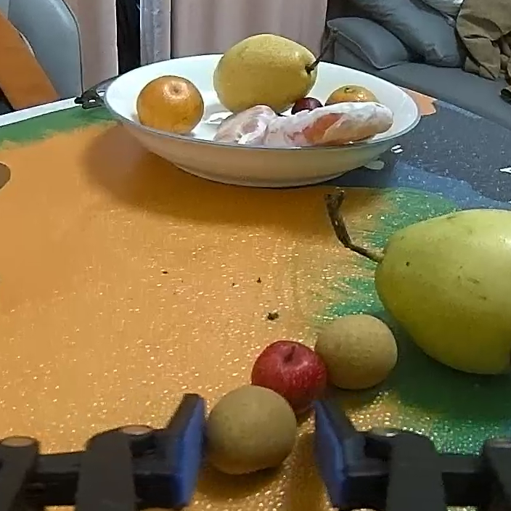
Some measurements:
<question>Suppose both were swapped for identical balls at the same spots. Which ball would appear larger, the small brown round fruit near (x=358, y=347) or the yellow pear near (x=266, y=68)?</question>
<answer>the small brown round fruit</answer>
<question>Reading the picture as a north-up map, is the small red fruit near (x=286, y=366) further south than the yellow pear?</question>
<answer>yes</answer>
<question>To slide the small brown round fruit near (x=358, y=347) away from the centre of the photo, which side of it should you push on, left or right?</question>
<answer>left</answer>
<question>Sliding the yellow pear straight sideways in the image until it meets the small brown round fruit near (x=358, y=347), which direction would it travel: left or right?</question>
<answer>right</answer>
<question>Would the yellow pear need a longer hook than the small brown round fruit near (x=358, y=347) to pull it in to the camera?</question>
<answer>yes</answer>
